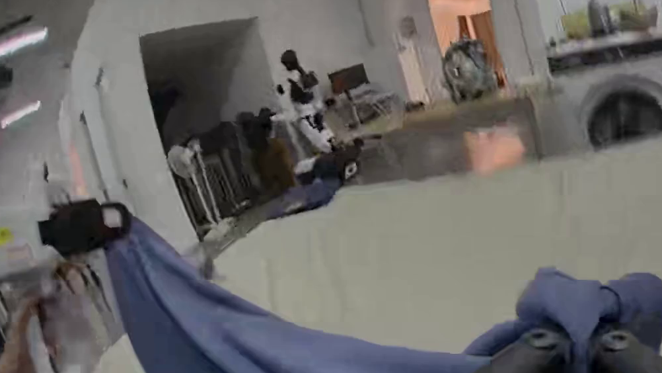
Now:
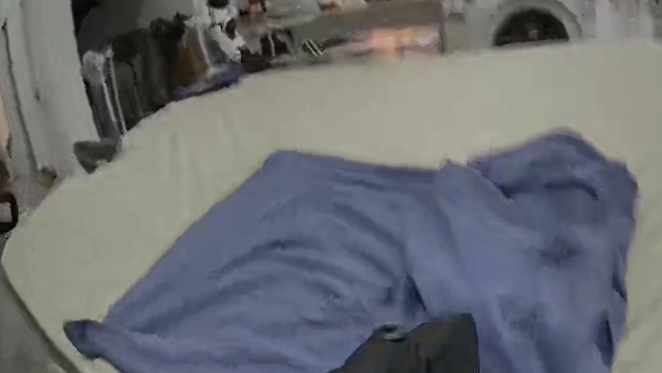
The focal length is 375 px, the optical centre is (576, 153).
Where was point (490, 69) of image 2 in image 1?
[595, 181]
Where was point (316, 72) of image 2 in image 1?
[408, 189]
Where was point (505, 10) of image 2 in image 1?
[596, 96]
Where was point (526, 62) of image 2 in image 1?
[632, 170]
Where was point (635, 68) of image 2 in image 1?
out of view
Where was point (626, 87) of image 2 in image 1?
out of view
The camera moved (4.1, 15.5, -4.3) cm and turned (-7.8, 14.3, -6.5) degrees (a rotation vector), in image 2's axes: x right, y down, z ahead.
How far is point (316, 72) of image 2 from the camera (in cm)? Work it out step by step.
Match in image 1: (408, 189)
Lens distortion: too large to triangulate
Depth by eye ≈ 99.0 cm
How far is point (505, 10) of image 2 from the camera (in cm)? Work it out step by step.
Match in image 1: (596, 96)
Lens distortion: too large to triangulate
Depth by eye ≈ 155.6 cm
